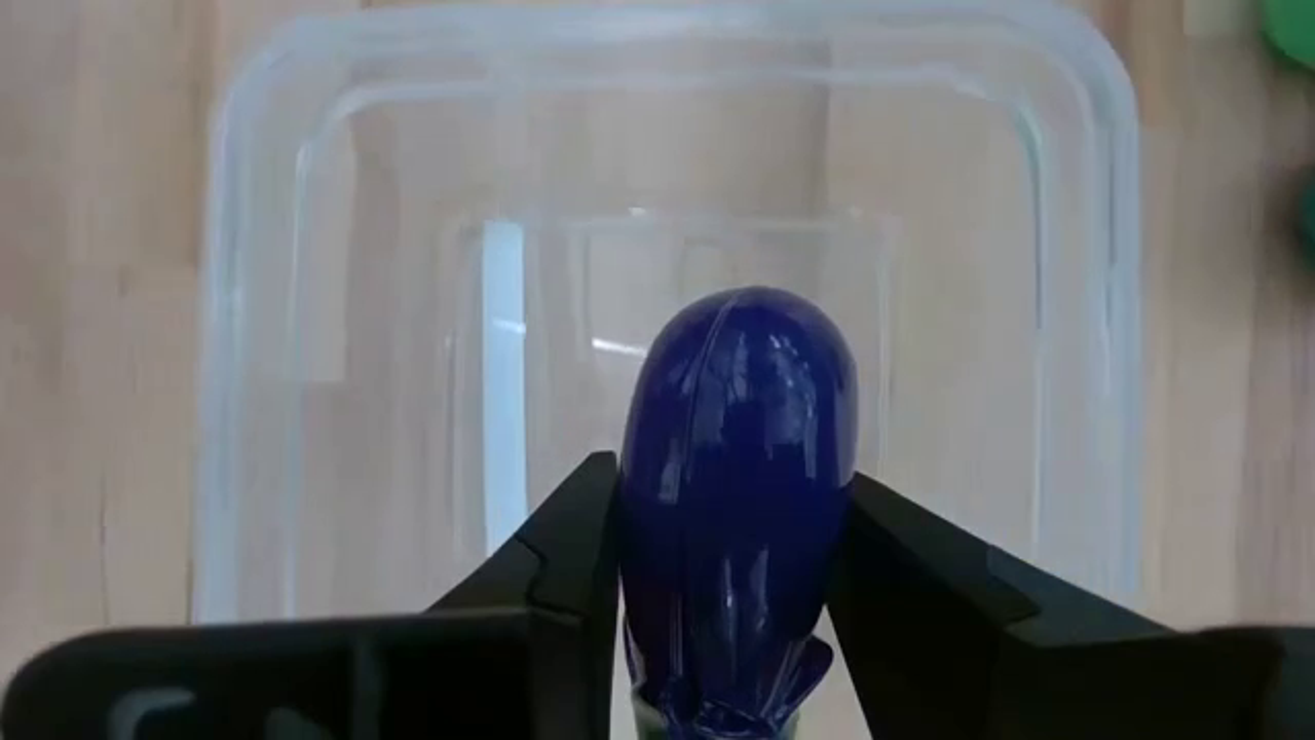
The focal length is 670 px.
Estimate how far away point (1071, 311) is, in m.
0.179
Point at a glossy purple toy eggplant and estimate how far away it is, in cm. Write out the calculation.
Pixel: (736, 453)
Endpoints: (620, 504), (841, 522)
Apparent span = √((841 − 620)² + (522 − 504)²) = 222 px
Real span ≈ 2.9 cm
Depth = focal length × real span ÷ apparent span = 670 × 2.9 ÷ 222 = 8.8 cm
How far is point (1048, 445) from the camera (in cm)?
17.9
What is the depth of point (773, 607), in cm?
8.3
